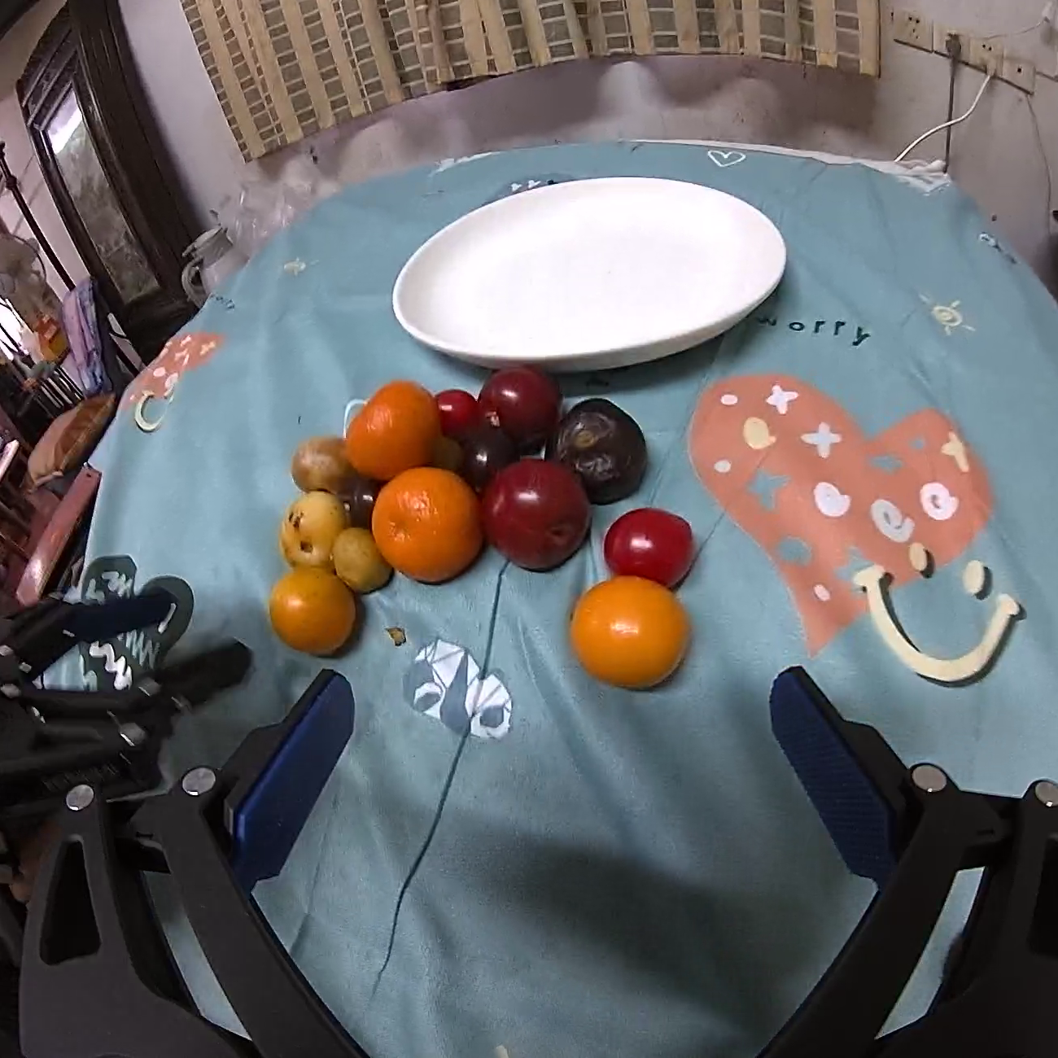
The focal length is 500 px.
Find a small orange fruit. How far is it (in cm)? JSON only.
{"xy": [627, 626], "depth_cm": 15.4}
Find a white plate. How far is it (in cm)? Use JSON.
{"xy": [618, 269], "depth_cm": 30.2}
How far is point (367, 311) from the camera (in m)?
0.341
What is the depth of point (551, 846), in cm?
14.4
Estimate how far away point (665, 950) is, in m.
0.116
